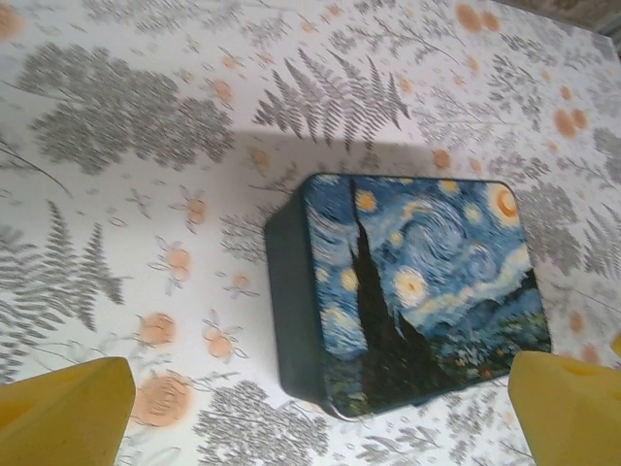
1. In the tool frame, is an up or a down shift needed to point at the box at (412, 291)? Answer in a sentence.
Shift down.
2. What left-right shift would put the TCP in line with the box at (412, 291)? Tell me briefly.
Should be 5.4cm to the right.
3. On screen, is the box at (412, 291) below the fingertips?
No.
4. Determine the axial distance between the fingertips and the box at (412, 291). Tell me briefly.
10.9cm or so.
